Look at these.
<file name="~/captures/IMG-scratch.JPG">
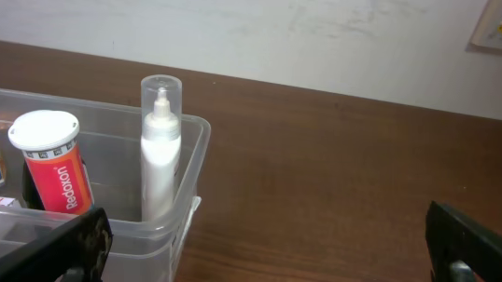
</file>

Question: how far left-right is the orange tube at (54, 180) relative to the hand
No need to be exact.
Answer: Left: 12 cm

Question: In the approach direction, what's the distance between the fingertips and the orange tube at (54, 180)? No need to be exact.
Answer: 8 cm

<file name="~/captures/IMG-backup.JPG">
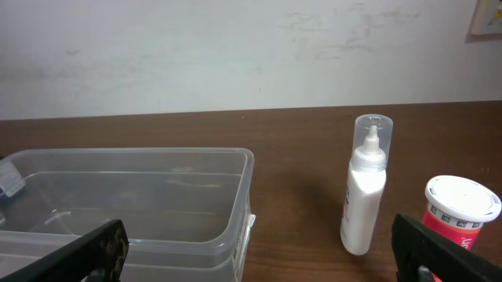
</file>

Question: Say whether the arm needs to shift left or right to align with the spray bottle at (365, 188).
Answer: Right

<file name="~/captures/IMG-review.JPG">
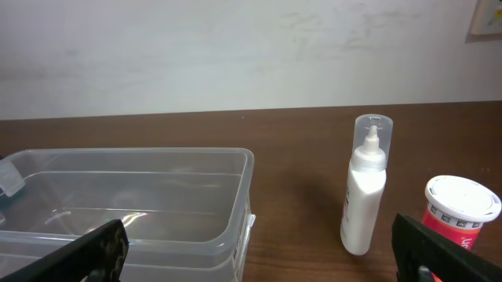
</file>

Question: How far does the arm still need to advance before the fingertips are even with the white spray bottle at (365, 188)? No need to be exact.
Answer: 11 cm

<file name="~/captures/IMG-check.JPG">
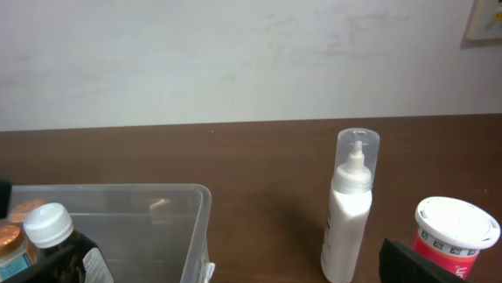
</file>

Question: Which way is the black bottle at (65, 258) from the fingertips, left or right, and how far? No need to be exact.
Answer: Left: 4 cm

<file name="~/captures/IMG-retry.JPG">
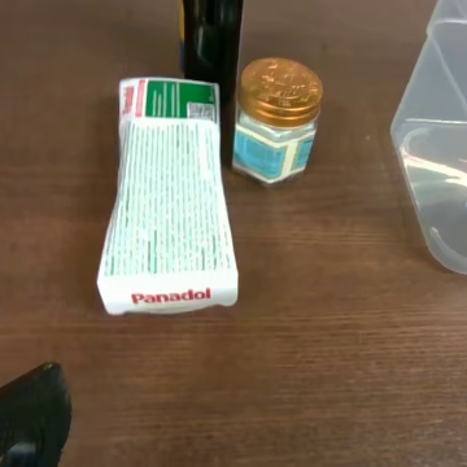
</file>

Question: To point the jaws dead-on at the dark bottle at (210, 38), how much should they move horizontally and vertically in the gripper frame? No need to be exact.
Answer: Left: 3 cm and up: 7 cm

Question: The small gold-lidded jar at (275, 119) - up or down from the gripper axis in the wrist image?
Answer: Up

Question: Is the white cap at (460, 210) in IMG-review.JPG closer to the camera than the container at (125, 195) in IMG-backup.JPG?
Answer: Yes

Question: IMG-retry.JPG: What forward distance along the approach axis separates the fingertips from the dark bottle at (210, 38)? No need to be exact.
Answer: 17 cm

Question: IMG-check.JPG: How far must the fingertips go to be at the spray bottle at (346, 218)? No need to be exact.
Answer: 16 cm

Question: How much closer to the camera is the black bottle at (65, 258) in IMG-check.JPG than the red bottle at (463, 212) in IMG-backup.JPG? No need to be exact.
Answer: 10 cm

